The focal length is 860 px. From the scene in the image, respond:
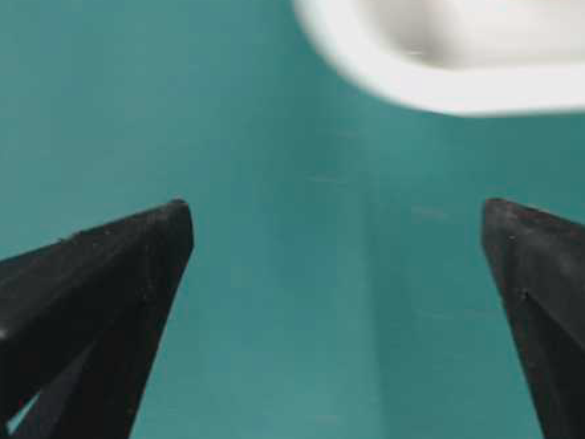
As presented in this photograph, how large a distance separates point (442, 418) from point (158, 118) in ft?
0.38

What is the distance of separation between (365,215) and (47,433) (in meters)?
0.14

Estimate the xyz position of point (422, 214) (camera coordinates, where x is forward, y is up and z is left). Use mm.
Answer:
(244, 1, -37)

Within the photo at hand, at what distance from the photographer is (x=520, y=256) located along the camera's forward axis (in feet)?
0.43

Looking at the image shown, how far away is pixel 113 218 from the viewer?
0.788ft

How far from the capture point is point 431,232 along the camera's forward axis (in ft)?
0.80

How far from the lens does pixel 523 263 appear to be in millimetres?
129

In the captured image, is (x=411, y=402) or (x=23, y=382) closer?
(x=23, y=382)

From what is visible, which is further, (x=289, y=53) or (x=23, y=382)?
(x=289, y=53)

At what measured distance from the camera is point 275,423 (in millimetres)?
232

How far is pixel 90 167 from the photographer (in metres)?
0.24

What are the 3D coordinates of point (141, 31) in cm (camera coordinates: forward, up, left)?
(25.0, 5.4, 4.4)

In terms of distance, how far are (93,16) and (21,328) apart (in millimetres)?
174

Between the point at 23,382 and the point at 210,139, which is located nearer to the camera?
the point at 23,382

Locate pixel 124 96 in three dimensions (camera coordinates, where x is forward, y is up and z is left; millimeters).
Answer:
(246, 35, 48)

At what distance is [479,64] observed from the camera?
0.25 metres

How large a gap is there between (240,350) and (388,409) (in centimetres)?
4.3

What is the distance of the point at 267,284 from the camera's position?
0.783ft

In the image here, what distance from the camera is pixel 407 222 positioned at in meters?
0.24

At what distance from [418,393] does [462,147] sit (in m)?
0.07

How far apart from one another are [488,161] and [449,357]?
58 millimetres
